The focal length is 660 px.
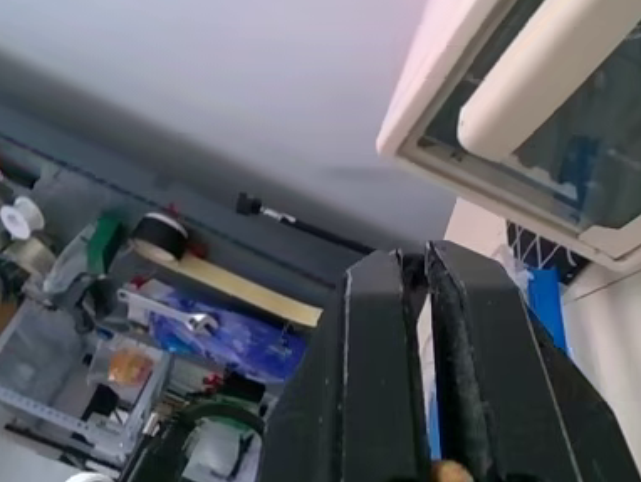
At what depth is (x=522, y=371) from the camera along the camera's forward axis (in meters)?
0.065

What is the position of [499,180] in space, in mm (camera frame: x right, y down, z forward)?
(104, -35, 375)

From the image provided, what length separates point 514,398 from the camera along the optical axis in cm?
6.3

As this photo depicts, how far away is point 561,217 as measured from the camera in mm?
379

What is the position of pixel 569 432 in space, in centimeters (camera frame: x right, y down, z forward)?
(2.3, 1.8, 6.1)

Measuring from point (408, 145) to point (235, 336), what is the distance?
2.839 ft

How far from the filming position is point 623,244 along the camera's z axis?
1.238ft

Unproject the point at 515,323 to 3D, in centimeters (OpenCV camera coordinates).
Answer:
(2.1, 0.9, 7.1)

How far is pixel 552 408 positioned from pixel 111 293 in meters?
1.253

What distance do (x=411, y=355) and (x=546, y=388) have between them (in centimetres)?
1.4

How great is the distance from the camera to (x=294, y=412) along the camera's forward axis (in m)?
0.066

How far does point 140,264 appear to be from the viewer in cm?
115.3

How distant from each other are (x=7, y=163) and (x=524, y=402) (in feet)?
3.736

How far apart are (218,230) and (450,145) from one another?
2.397 ft

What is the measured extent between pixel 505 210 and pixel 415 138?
2.94 inches

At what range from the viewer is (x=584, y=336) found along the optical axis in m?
0.479

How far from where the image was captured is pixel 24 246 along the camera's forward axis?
117.8cm

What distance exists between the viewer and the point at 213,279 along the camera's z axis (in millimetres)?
1094
